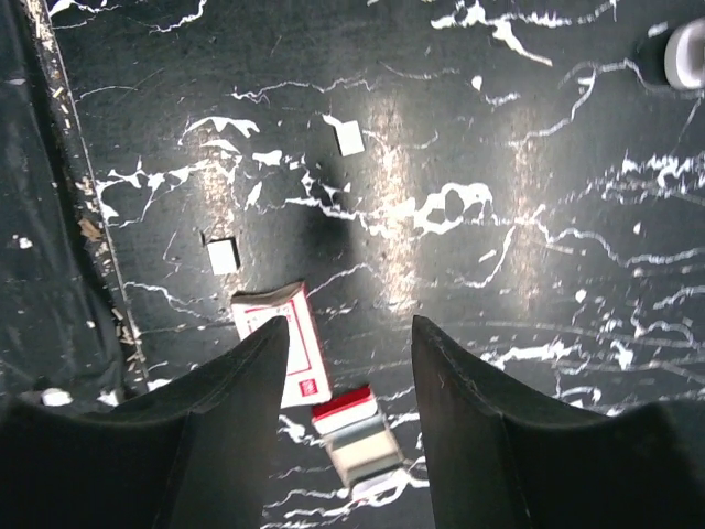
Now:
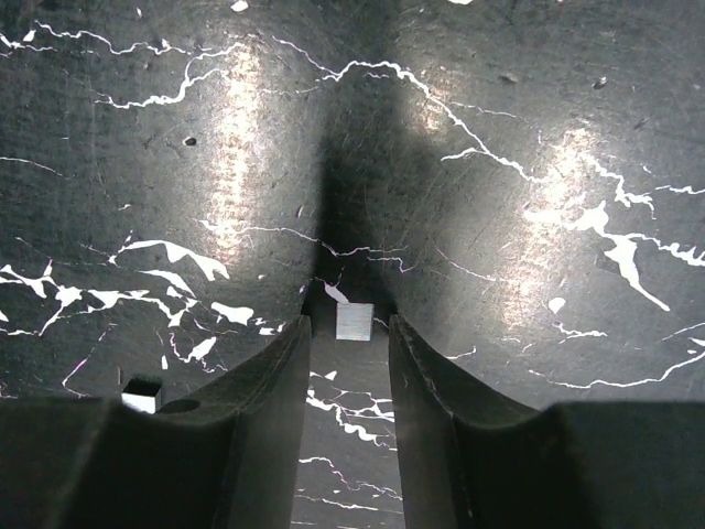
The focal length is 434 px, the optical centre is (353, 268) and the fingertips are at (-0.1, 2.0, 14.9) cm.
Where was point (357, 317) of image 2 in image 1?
[350, 134]
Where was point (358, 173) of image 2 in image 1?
[320, 29]
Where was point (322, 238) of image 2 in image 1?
[311, 82]
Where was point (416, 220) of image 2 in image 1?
[366, 50]
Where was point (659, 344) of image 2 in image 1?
[557, 91]
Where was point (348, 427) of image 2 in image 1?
[372, 229]
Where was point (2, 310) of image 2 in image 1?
[113, 207]
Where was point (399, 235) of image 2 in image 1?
[359, 64]
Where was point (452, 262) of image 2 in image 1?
[399, 73]
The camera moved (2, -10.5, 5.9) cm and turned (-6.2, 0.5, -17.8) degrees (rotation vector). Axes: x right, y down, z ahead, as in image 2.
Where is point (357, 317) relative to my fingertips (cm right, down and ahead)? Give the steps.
Match in image 1: (350, 134)
Lens distortion: small
Without the rotation = (350, 134) rotated by (6.2, -0.5, 17.8) degrees = (396, 87)
Parallax in y = 87 - 317 = -230 px
Pixels from centre = 87 - 268 = -181 px
Depth = (focal length * move down - pixels from centre * move ahead) / parallax = (434 * (-10.5) - (-181) * 5.9) / (-230) = (-4557 - (-1067.9)) / (-230) = -3489.1 / (-230) = 15.2 cm
Right of the camera = (x - centre x) * depth / focal length = (357 - 353) * 15.2 / 434 = 0.1 cm
Down from the camera = (y - centre y) * depth / focal length = (317 - 268) * 15.2 / 434 = 1.7 cm
Offset = (right, down, depth) - fingertips = (0.1, 1.7, 15.2) - (-0.1, 2.0, 14.9) = (0.2, -0.3, 0.3) cm
Is that point where the fingertips would close? yes
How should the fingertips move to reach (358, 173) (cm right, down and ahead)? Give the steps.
Match in image 1: (320, 29)
Lens distortion: small
Without the rotation = (320, 29) rotated by (6.2, -0.5, 17.8) degrees = (401, -35)
Parallax in y = -35 - 173 = -208 px
Pixels from centre = -35 - 268 = -303 px
Depth = (focal length * move down - pixels from centre * move ahead) / parallax = (434 * (-10.5) - (-303) * 5.9) / (-208) = (-4557 - (-1787.7)) / (-208) = -2769.3 / (-208) = 13.3 cm
Right of the camera = (x - centre x) * depth / focal length = (358 - 353) * 13.3 / 434 = 0.2 cm
Down from the camera = (y - centre y) * depth / focal length = (173 - 268) * 13.3 / 434 = -2.9 cm
Offset = (right, down, depth) - fingertips = (0.2, -2.9, 13.3) - (-0.1, 2.0, 14.9) = (0.3, -4.9, -1.6) cm
Is that point where the fingertips would close? no
